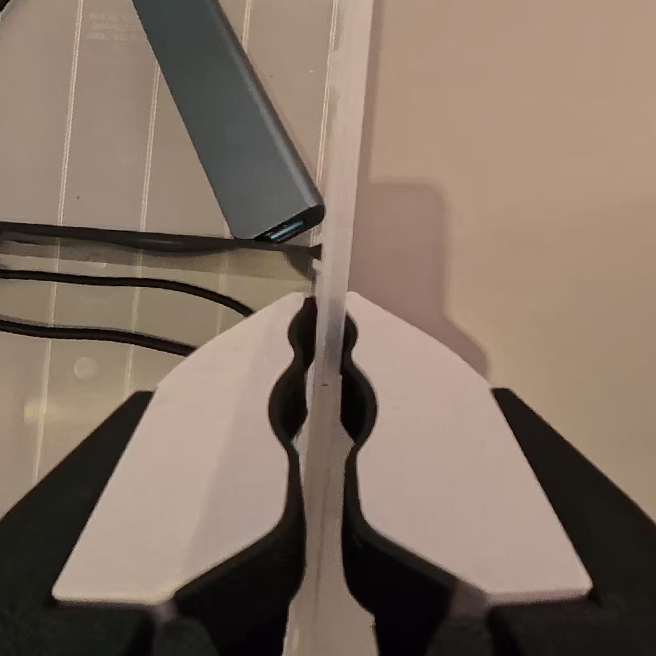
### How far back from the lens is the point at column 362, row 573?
0.074 metres.

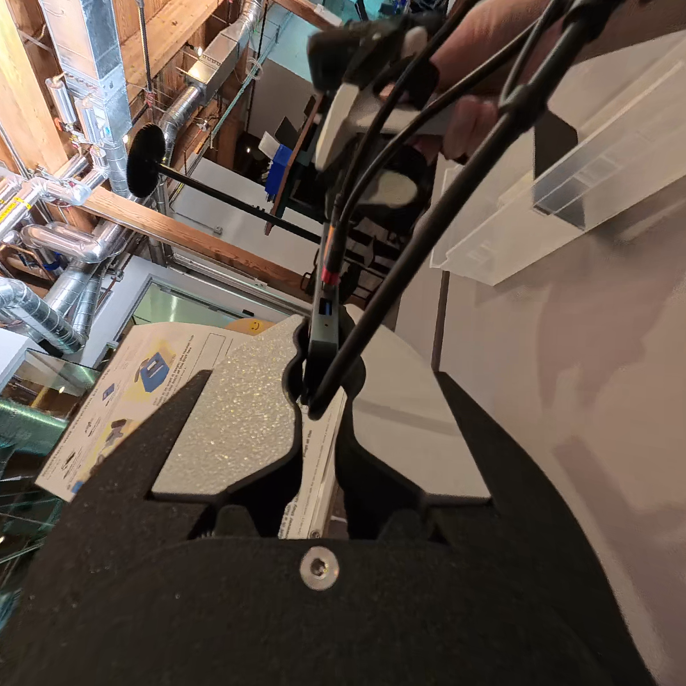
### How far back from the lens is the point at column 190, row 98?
3.900 metres.

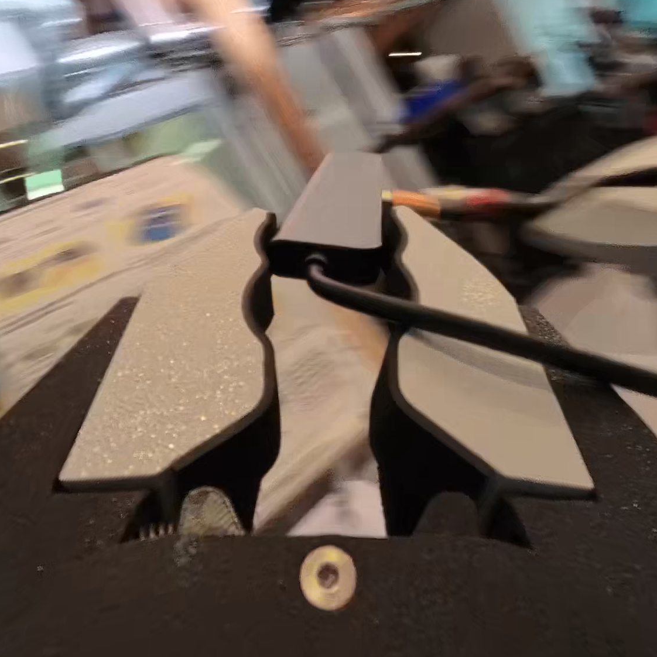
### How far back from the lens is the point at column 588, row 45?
4.113 metres.

